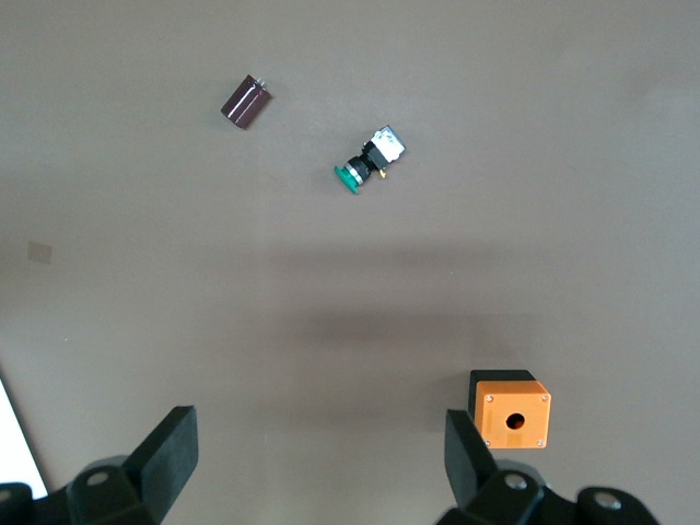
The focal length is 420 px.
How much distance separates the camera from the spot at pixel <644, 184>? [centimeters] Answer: about 49.5 centimeters
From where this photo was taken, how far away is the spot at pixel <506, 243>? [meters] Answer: about 0.512 meters
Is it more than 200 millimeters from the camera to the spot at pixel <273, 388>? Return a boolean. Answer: true
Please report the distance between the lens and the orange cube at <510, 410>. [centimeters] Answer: about 49.3 centimeters
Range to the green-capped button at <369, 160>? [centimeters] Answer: about 47.3 centimeters
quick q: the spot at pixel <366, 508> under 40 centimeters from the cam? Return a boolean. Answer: false
